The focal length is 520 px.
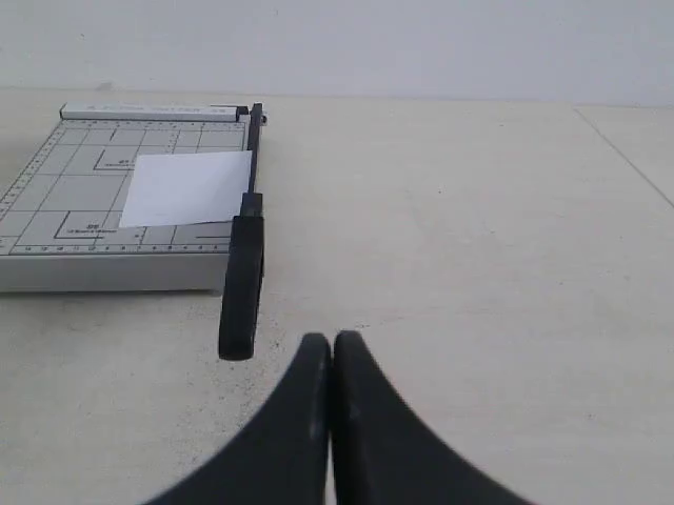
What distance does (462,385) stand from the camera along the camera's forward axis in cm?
32.3

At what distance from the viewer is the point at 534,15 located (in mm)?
623

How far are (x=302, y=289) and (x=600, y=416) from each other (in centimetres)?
20.6

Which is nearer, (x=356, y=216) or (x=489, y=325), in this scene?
(x=489, y=325)

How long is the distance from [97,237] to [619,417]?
1.157 ft

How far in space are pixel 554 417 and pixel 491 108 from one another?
0.453 meters

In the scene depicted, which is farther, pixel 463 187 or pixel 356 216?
pixel 463 187

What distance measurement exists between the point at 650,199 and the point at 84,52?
2.098 ft

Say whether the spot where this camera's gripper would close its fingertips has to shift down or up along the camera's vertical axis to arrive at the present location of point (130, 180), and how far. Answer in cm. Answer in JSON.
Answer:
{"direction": "up", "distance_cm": 7.2}

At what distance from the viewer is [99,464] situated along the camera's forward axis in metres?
0.272

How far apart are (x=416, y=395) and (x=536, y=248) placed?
0.623 feet

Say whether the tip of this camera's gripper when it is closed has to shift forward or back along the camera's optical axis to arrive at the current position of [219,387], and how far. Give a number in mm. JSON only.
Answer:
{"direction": "forward", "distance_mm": 193}

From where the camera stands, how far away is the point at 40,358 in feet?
1.061

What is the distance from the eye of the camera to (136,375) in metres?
0.317

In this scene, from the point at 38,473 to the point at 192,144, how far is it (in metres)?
0.291

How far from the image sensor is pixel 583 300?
39.0 centimetres

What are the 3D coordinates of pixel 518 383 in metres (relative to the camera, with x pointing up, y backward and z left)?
(-0.096, -0.327, -0.114)

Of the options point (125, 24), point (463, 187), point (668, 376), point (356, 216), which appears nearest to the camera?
point (668, 376)

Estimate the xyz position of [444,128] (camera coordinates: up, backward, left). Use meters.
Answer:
(0.119, -0.613, -0.129)

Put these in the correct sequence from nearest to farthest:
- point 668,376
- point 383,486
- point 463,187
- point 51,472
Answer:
1. point 383,486
2. point 51,472
3. point 668,376
4. point 463,187

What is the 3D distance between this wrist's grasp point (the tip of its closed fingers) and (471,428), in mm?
212

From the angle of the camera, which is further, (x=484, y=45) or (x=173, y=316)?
(x=484, y=45)

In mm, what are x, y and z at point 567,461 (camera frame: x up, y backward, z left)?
(-127, -287, -126)

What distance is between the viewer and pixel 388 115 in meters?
0.637

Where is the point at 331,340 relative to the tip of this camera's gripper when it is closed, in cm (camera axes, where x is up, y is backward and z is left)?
(-3.6, -19.7, 0.2)

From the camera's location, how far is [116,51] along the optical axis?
0.622 meters

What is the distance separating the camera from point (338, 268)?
404 mm
